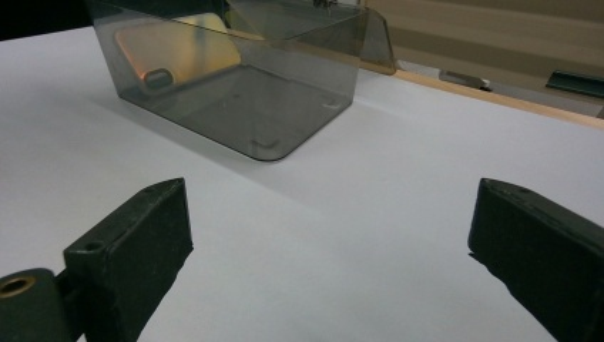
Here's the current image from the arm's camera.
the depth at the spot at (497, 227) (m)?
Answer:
I'd say 0.083 metres.
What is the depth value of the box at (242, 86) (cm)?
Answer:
The camera is 22.0 centimetres from the box at (242, 86).
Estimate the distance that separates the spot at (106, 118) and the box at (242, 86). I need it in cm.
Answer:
About 16.9 centimetres, straight-line.
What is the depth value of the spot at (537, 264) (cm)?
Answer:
Roughly 7.2 centimetres from the viewpoint.
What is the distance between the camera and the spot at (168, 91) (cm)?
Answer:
It's about 27.6 centimetres away.
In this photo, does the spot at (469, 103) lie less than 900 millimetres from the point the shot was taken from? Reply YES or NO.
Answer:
YES
